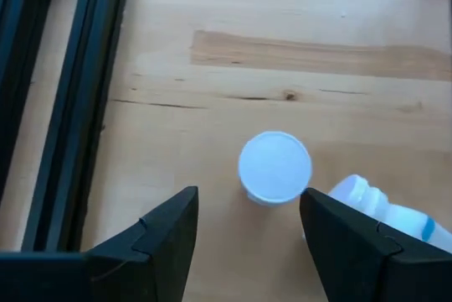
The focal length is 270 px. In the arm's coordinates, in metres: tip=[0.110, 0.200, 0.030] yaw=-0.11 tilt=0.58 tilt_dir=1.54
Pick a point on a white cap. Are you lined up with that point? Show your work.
White cap: pixel (275, 166)
Spot straight below the gripper: (254, 200)
Gap right in the image ≈ 0.008 m
Gap up in the image ≈ 0.011 m
Image right, in the arm's axes = (cos(yaw), sin(yaw)) = (cos(-0.11), sin(-0.11)) = (0.994, -0.110)
Image up, in the arm's axes = (-sin(yaw), cos(yaw)) = (0.110, 0.994)
Move = gap right * image right + gap up * image up = 0.008 * (0.994, -0.110) + 0.011 * (0.110, 0.994) = (0.009, 0.010) m
Goal = tip + move = (0.110, 0.200) + (0.009, 0.010) = (0.119, 0.210) m
Distance to move = sqrt(0.009^2 + 0.010^2) = 0.013 m
Lined up (within 0.02 m)? 0.013 < 0.02, so yes
